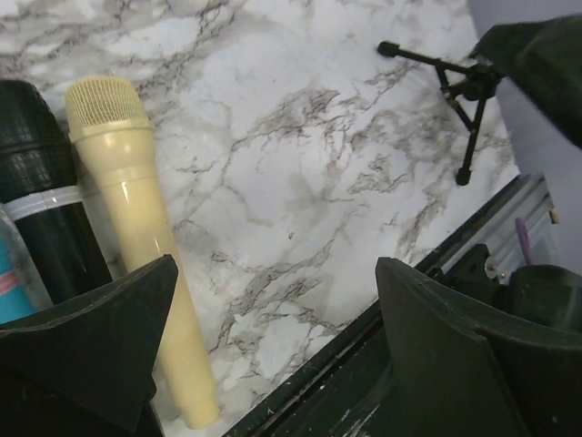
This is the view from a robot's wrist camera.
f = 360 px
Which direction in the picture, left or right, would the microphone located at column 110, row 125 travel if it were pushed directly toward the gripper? right
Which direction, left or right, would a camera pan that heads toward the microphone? left
